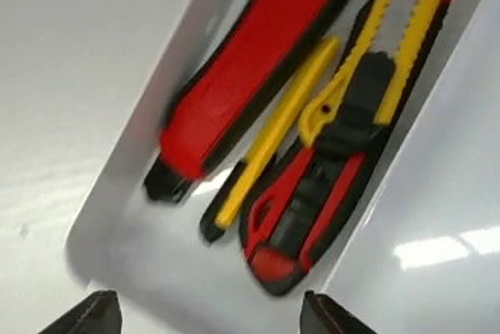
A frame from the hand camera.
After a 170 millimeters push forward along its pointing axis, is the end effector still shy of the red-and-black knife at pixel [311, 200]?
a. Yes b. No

b. No

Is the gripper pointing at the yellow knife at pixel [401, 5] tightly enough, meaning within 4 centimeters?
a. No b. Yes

a. No

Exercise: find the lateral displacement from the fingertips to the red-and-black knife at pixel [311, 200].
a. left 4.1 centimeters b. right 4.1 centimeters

b. right 4.1 centimeters

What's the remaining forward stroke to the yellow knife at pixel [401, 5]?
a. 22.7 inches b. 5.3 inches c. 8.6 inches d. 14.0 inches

b. 5.3 inches

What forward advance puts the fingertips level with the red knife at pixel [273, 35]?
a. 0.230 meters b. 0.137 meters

b. 0.137 meters

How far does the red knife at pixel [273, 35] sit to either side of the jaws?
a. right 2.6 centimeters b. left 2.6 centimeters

a. right 2.6 centimeters

